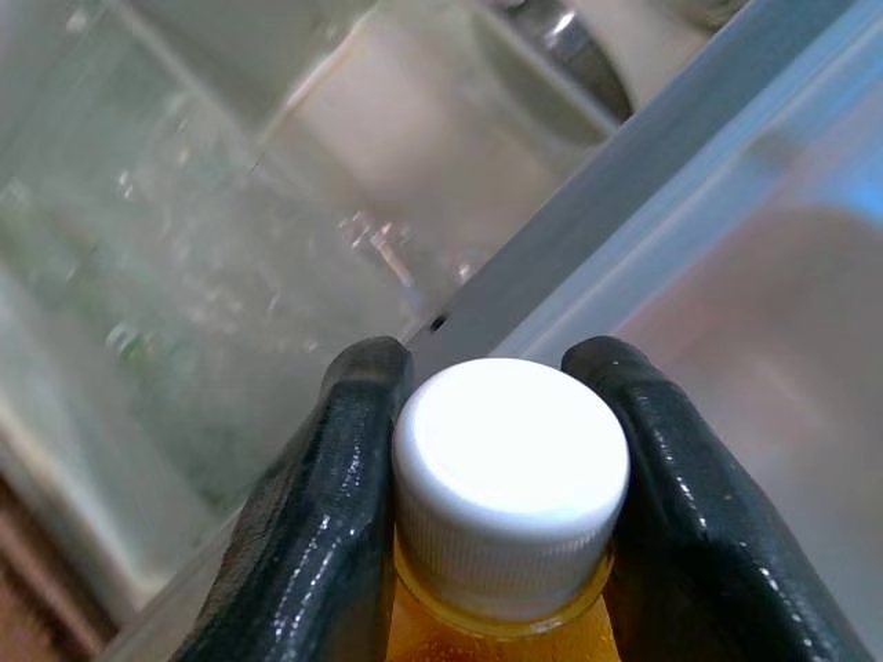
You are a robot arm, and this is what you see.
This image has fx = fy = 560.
So how far away from us is the white cap in this picture? Measure in inches. Answer in JSON.
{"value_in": 2.5}
What's the minimum gripper opening that fits around the white cap? Measure in inches. Answer in JSON.
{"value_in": 1.0}
